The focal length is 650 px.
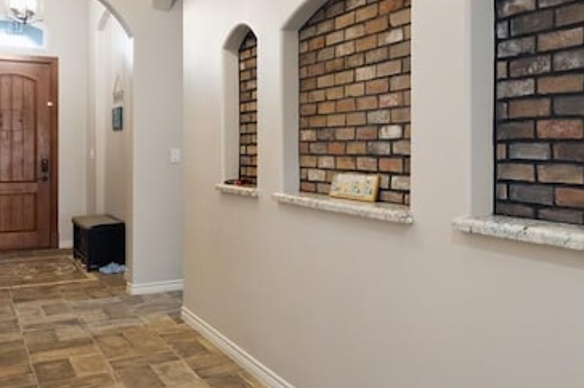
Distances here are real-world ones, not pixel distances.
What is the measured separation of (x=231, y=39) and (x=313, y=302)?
174 centimetres

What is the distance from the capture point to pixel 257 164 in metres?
3.59

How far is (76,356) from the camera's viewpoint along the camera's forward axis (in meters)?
4.08

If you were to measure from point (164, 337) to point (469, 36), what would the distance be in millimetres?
3174

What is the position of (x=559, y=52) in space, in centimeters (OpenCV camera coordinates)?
(76, -40, 175)

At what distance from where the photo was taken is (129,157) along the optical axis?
582 centimetres

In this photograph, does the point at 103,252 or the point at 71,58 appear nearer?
the point at 103,252

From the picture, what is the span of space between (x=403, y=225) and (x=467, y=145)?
44 centimetres

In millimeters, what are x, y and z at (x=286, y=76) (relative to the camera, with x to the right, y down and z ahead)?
(-24, -580, 3178)

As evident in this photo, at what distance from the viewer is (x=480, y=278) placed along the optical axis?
1.94m

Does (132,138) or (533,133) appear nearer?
(533,133)

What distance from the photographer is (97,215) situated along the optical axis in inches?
298

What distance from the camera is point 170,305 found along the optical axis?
17.3ft

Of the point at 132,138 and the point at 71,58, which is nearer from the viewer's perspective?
the point at 132,138

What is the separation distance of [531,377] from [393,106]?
1167mm

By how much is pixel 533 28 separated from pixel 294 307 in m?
1.81

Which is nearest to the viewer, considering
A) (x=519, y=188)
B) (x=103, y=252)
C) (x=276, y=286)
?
(x=519, y=188)

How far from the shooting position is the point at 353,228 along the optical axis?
8.57ft

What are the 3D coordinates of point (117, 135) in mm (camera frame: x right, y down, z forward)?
(-1854, -641, 7236)

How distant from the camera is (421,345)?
2.23m

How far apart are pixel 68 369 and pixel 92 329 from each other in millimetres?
796

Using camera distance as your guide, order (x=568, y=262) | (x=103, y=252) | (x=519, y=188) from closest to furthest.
(x=568, y=262) < (x=519, y=188) < (x=103, y=252)

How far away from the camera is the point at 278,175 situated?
10.7 feet
